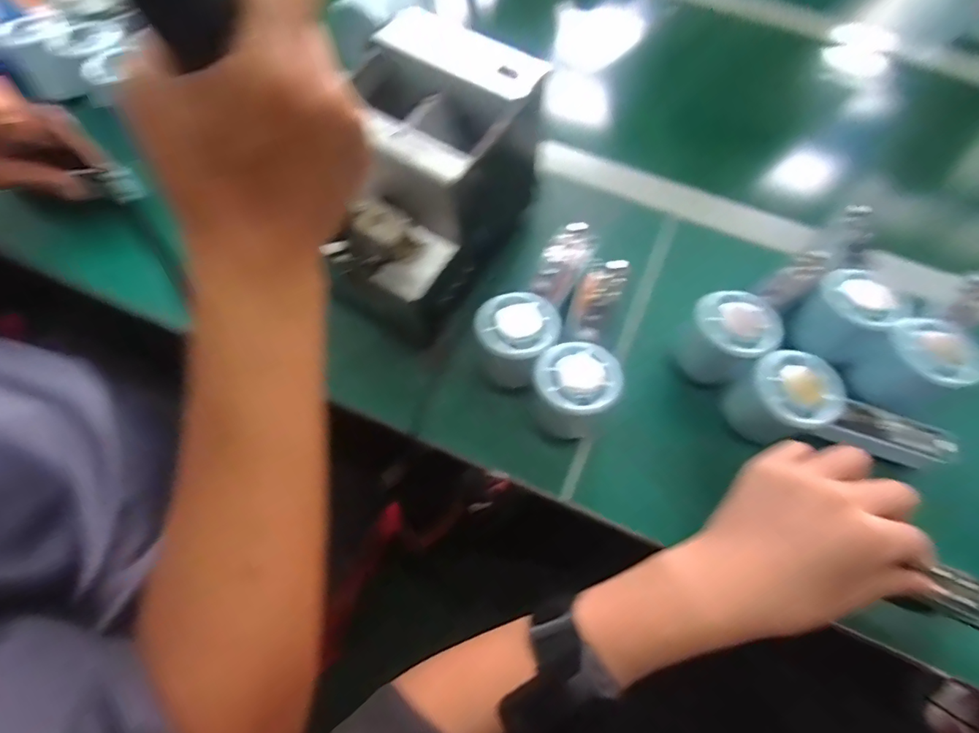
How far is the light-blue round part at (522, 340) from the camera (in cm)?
39.2
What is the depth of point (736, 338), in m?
0.36
